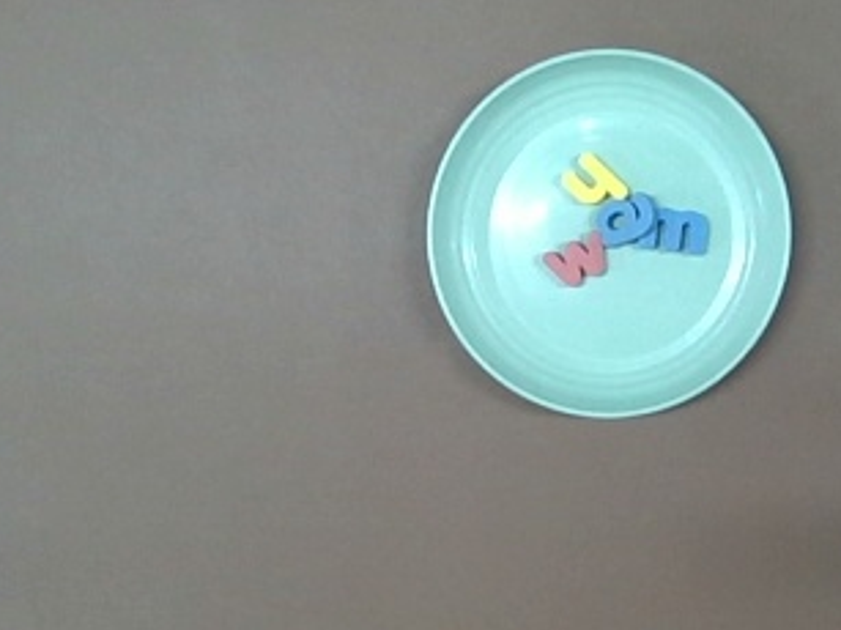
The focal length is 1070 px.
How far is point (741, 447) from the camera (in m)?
0.624
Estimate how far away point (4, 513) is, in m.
0.645
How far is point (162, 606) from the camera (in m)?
0.650
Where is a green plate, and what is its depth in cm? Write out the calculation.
Pixel: (620, 324)
Edges: (609, 50), (609, 417)
Size in the image = 417 - 50 = 367 px
True size ≈ 20.0 cm
Distance = focal length * true size / size in the image = 1070 * 20.0 / 367 = 58.3 cm
